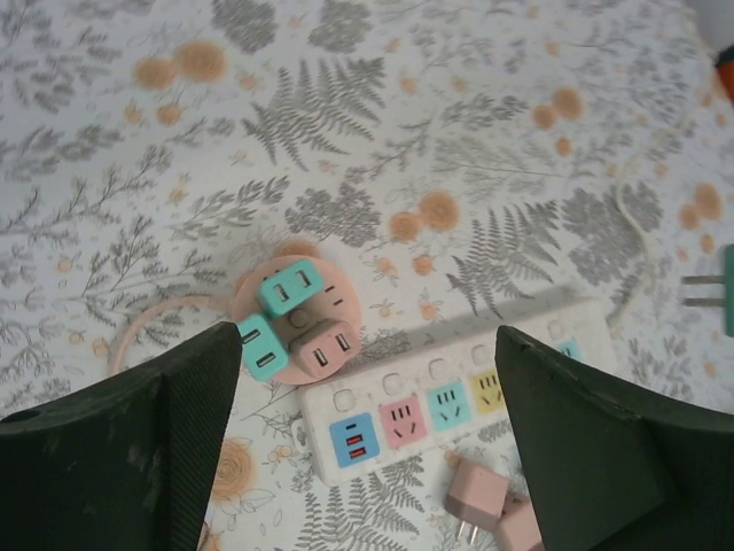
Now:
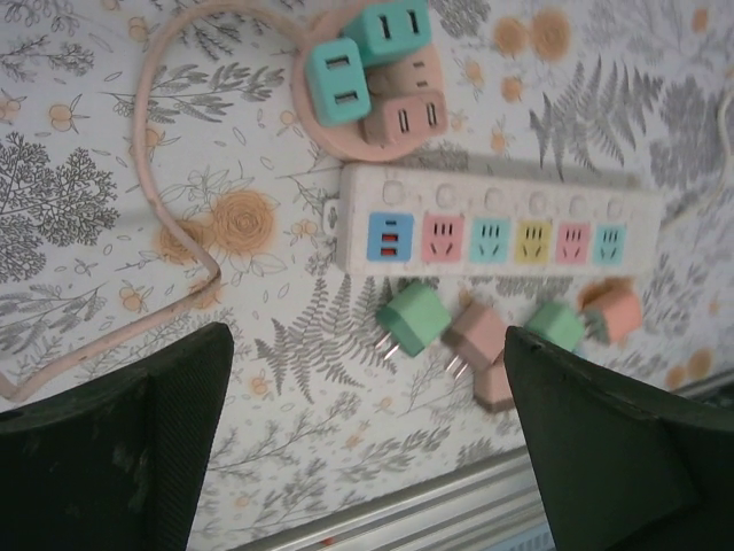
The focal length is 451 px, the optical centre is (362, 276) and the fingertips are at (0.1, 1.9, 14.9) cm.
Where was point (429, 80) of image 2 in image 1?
[343, 297]
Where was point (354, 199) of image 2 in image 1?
[311, 419]
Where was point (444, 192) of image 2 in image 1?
[389, 381]
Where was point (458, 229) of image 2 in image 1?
[414, 407]
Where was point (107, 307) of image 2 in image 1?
out of view
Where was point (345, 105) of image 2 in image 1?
[267, 365]
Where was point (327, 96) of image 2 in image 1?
[251, 364]
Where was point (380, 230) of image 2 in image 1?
[343, 436]
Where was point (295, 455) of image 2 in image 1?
out of view
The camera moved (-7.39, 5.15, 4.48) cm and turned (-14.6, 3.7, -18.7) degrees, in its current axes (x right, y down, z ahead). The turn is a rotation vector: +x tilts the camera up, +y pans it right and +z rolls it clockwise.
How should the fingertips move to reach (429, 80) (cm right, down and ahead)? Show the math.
Same point in image 1: (343, 297)
Lens distortion: small
Without the rotation = (343, 297) rotated by (14.6, -3.7, 18.7) degrees = (326, 170)
Shift in x = 326 - 429 = -103 px
Pixels from centre = 326 - 362 = -36 px
Depth = (focal length × move right - pixels from centre × move ahead) / shift = (451 × (-7.39) - (-36) × 4.48) / (-103) = (-3332.89 - (-161.28)) / (-103) = -3171.61 / (-103) = 30.8 cm
Right of the camera = (x - centre x) × depth / focal length = (429 - 362) × 30.8 / 451 = 4.6 cm
Down from the camera = (y - centre y) × depth / focal length = (80 - 276) × 30.8 / 451 = -13.4 cm
From the fingertips = (right, down, depth) - fingertips = (4.6, -13.4, 30.8) - (0.1, 1.9, 14.9) = (4.5, -15.3, 15.9) cm
Between the fingers? no
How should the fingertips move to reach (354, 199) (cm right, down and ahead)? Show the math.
Same point in image 1: (311, 419)
Lens distortion: small
Without the rotation = (311, 419) rotated by (14.6, -3.7, 18.7) degrees = (260, 275)
Shift in x = 260 - 354 = -94 px
Pixels from centre = 260 - 362 = -102 px
Depth = (focal length × move right - pixels from centre × move ahead) / shift = (451 × (-7.39) - (-102) × 4.48) / (-94) = (-3332.89 - (-456.96)) / (-94) = -2875.93 / (-94) = 30.6 cm
Right of the camera = (x - centre x) × depth / focal length = (354 - 362) × 30.6 / 451 = -0.5 cm
Down from the camera = (y - centre y) × depth / focal length = (199 - 276) × 30.6 / 451 = -5.2 cm
From the fingertips = (right, down, depth) - fingertips = (-0.5, -5.2, 30.6) - (0.1, 1.9, 14.9) = (-0.6, -7.1, 15.7) cm
Between the fingers? no
